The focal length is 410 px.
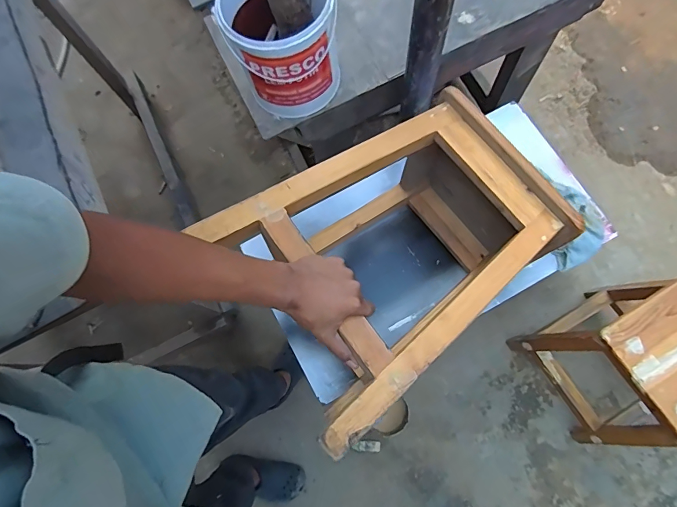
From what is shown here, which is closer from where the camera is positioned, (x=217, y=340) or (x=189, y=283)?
(x=189, y=283)

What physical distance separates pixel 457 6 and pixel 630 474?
1350 mm

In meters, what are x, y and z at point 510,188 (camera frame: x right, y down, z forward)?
(0.248, -0.094, 0.596)

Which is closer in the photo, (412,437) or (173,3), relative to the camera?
(412,437)

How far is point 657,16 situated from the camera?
1.736 m

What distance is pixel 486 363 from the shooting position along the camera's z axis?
1.310 metres

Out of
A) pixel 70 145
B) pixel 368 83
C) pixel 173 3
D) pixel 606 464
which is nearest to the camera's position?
pixel 70 145

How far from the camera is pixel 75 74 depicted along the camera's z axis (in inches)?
68.05

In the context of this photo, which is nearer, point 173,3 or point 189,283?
point 189,283

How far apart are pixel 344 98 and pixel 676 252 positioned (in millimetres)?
1341

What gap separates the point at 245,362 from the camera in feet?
4.140

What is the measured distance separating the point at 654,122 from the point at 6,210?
1999 millimetres

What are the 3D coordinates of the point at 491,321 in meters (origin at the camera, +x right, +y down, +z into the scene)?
(0.508, 0.227, 1.365)

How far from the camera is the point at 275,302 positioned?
469mm

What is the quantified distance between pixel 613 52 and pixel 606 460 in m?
1.535

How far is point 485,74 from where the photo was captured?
144.4cm

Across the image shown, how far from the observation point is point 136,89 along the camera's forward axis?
156.4 cm

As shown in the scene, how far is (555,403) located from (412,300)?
0.753 m

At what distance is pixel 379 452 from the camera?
1245 millimetres

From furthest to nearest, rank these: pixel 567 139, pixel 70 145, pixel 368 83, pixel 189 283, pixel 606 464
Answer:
pixel 567 139 → pixel 606 464 → pixel 368 83 → pixel 70 145 → pixel 189 283

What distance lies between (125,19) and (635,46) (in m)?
2.178

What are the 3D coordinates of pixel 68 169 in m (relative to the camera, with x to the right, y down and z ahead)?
(-0.429, -0.132, 0.646)

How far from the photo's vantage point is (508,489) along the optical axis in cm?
121.0
